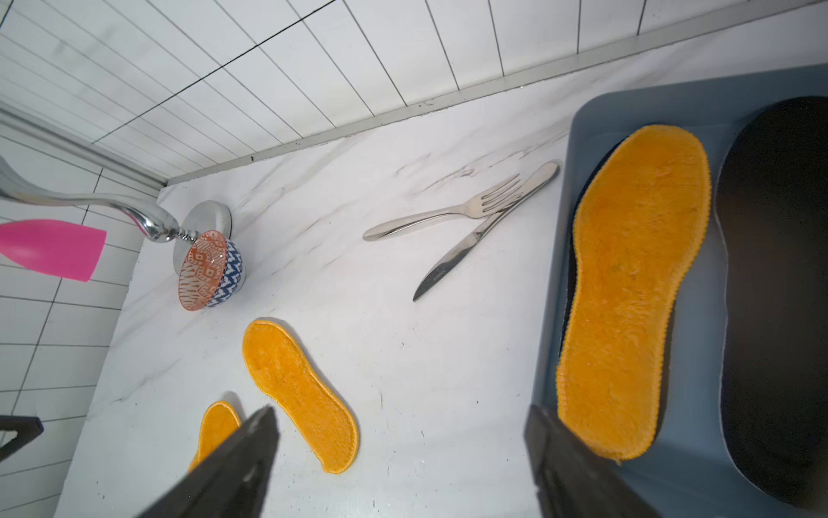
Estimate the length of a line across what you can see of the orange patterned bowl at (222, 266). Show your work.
Actual span ≈ 12.3 cm
Opposite edges: (179, 301), (235, 246)
Span in the image = √((235 - 179)² + (301 - 246)²) = 78 px
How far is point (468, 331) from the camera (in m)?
0.282
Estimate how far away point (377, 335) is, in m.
0.329
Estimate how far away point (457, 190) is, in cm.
32.9
